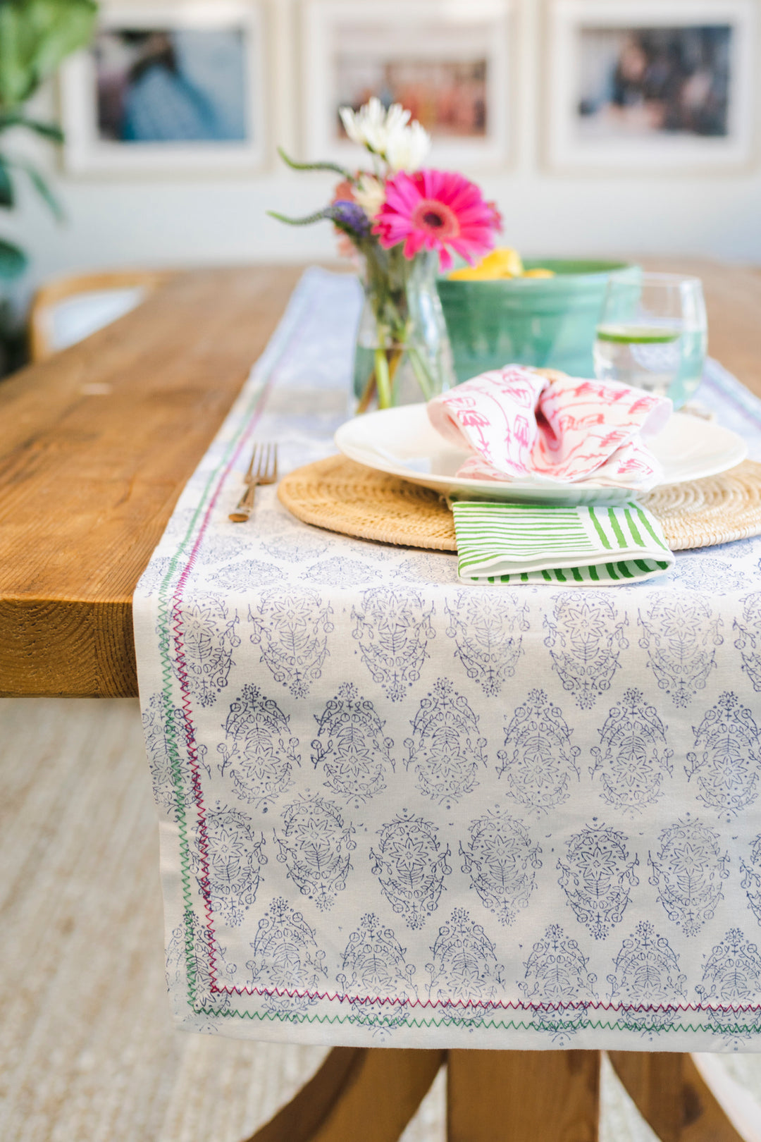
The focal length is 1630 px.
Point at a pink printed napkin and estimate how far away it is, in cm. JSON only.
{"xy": [551, 427], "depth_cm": 105.0}
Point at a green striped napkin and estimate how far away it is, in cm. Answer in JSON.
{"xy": [559, 543], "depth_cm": 92.8}
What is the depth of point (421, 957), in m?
0.926
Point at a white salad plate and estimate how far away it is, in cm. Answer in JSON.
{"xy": [440, 459], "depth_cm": 110.6}
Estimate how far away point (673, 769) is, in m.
0.896
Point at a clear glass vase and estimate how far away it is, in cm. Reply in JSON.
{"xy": [401, 333], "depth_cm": 125.0}
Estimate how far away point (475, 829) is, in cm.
91.0
